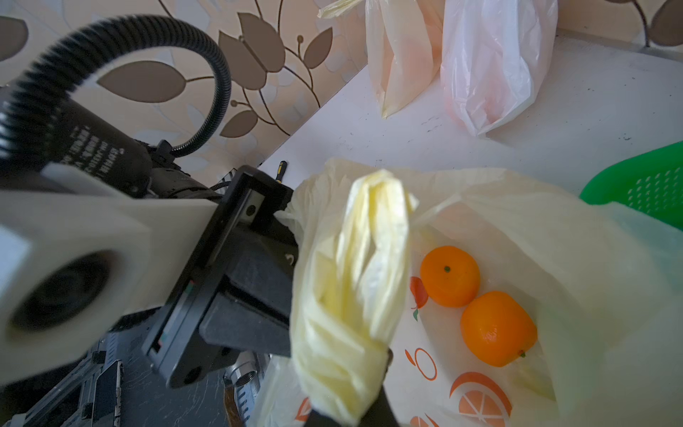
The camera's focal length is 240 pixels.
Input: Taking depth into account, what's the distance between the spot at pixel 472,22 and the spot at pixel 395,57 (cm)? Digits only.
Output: 15
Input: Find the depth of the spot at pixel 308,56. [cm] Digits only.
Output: 66
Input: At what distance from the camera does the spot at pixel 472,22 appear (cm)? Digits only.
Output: 33
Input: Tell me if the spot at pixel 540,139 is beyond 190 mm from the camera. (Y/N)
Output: Y.
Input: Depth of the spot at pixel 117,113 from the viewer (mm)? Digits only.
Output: 555
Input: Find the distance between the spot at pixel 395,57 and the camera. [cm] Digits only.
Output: 46
